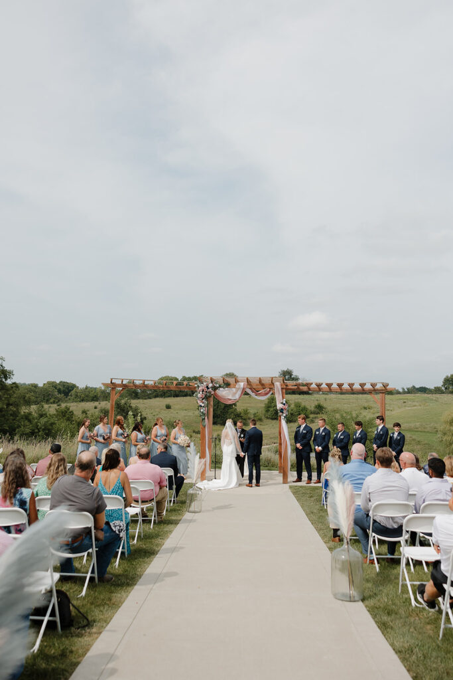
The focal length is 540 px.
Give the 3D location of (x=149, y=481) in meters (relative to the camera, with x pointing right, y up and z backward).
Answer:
(-1.26, -2.32, -8.81)

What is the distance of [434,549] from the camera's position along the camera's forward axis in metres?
5.73

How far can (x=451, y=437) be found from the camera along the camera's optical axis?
31453 millimetres

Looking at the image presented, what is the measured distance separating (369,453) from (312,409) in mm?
15190

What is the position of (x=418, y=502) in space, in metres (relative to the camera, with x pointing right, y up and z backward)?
(2.57, -2.17, -7.21)

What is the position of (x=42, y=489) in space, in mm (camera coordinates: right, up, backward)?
(-2463, -2005, -7223)

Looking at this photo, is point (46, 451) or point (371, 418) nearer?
point (46, 451)

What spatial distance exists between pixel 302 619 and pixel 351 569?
0.88 m

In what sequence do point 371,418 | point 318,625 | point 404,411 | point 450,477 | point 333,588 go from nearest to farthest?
1. point 318,625
2. point 333,588
3. point 450,477
4. point 371,418
5. point 404,411

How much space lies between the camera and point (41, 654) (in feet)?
13.4

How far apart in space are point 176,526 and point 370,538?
3815mm

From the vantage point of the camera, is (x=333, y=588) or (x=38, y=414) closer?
(x=333, y=588)

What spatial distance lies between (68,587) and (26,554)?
17.7 feet

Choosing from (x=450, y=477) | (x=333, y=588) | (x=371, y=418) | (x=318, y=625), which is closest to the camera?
(x=318, y=625)

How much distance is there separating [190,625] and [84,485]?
1.74 meters

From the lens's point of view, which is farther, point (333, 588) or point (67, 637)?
point (333, 588)

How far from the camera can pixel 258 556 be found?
287 inches

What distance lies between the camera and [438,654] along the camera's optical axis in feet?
13.8

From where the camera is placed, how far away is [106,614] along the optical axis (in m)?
4.96

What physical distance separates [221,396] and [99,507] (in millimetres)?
12128

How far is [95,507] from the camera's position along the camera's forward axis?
18.3 feet

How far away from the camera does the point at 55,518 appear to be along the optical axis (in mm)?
1058

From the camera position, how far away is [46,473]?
23.2 ft
